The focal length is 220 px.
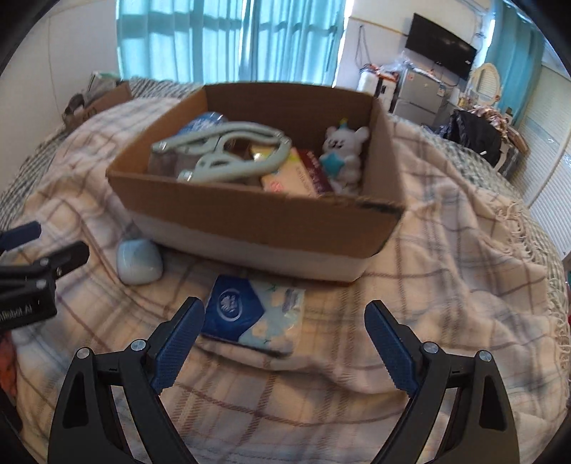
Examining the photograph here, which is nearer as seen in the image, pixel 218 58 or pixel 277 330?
pixel 277 330

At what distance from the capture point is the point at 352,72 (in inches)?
62.34

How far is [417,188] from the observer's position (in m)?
0.269

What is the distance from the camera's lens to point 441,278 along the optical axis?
175mm

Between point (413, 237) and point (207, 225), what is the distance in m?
0.209

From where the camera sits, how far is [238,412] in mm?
120

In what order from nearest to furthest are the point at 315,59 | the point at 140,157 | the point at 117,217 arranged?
the point at 140,157, the point at 117,217, the point at 315,59

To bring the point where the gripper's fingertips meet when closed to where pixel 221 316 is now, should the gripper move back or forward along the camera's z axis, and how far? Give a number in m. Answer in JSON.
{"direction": "forward", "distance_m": 0.024}

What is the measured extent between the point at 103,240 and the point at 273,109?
0.247m

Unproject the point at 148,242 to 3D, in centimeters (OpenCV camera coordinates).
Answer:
(-14.0, 0.2, 19.6)

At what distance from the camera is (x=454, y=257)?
204 mm

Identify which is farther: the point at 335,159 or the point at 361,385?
the point at 335,159

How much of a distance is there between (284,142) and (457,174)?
0.898 feet

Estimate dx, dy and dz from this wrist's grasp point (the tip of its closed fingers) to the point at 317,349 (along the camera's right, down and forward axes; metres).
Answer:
(0.024, 0.048, 0.025)

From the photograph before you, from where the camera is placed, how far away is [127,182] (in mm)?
123

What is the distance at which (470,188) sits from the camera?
0.793 ft

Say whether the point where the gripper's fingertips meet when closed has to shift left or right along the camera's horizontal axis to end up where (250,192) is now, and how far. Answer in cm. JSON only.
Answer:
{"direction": "left", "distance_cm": 1.9}

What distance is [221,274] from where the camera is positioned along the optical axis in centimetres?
17.9

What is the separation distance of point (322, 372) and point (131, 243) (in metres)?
0.211

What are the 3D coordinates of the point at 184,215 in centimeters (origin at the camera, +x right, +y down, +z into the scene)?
(-6.8, -1.6, 13.8)

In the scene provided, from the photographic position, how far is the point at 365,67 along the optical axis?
4.750 feet

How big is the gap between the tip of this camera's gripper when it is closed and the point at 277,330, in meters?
0.033

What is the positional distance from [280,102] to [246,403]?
302 mm

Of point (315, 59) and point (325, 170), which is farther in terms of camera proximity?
point (315, 59)

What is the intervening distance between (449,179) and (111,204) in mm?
448

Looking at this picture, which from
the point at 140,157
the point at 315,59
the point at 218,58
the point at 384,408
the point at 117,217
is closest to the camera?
the point at 384,408

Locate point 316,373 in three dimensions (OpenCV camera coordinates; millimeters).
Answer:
(22, 94, 134)
